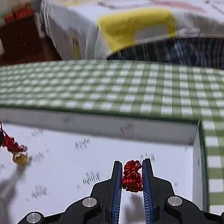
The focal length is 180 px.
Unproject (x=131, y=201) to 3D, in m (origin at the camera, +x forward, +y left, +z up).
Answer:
(0.153, -0.016, -0.081)

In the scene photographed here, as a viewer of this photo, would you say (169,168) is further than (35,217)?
Yes

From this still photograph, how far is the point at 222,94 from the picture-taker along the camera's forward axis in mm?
272

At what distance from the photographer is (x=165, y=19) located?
43.9cm

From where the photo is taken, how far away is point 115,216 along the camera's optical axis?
6.9 centimetres

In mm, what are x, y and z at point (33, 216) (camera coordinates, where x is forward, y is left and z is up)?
(63, 34, -43)

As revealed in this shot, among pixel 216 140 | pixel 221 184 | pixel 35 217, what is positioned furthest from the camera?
pixel 216 140

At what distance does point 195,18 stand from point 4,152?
587mm

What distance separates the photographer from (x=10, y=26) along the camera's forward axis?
164.8cm

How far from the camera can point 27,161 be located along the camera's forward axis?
201mm

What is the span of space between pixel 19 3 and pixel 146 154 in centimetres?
235.5

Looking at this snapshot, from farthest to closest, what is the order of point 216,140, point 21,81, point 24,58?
point 24,58 → point 21,81 → point 216,140

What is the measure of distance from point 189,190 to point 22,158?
0.597ft

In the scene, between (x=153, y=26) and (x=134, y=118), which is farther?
(x=153, y=26)

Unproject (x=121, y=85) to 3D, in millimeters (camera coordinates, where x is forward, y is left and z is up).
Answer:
(327, -16, 48)

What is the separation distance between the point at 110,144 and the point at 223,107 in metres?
0.176

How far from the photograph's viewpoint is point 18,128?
0.251 metres

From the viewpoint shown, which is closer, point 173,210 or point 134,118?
point 173,210

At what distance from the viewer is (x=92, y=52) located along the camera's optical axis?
0.447m

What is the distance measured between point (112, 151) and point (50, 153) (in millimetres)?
75

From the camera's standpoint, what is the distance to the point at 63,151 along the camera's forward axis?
208 millimetres

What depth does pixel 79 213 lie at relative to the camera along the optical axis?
0.067 meters

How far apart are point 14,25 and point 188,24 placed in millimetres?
1913
